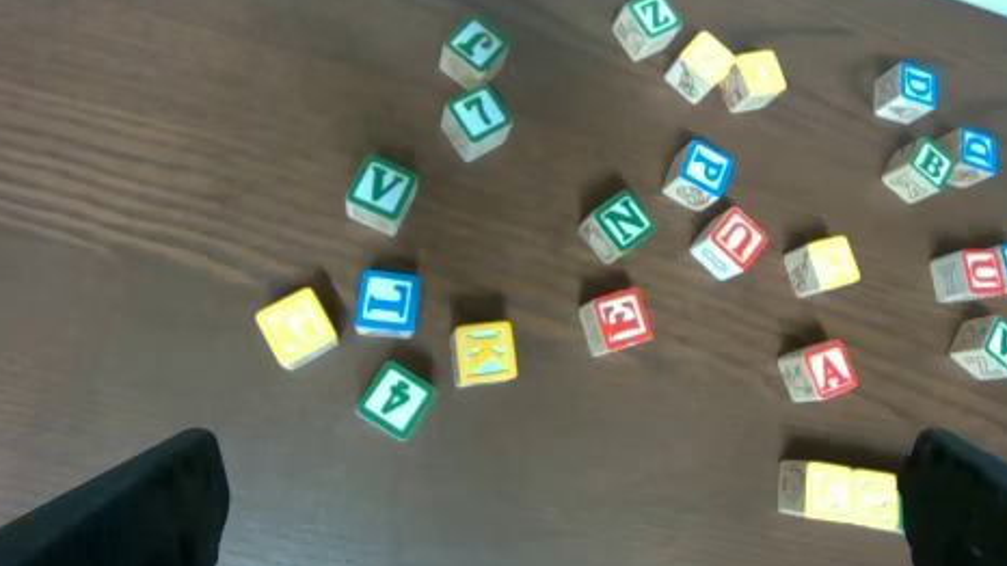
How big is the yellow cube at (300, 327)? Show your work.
Physical size ≈ 3.1 cm
Edges: (269, 344), (326, 314)
Apparent size = √((326 − 269)² + (344 − 314)²) = 64 px
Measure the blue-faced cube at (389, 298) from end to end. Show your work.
Physical size ≈ 3.2 cm
Edges: (385, 335), (392, 273)
Apparent size = √((392 − 385)² + (335 − 273)²) = 62 px
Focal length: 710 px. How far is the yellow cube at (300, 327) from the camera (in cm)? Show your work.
Distance = focal length × physical size ÷ apparent size = 710 × 3.1 ÷ 64 = 34.4 cm
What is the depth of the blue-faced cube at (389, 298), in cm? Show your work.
Distance = focal length × physical size ÷ apparent size = 710 × 3.2 ÷ 62 = 36.6 cm
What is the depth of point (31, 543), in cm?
6.4
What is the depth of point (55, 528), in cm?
6.6
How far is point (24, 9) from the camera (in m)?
0.391
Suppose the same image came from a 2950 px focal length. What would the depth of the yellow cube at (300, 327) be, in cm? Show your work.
Distance = focal length × physical size ÷ apparent size = 2950 × 3.1 ÷ 64 = 142.9 cm
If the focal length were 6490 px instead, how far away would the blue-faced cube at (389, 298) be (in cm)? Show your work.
Distance = focal length × physical size ÷ apparent size = 6490 × 3.2 ÷ 62 = 335.0 cm
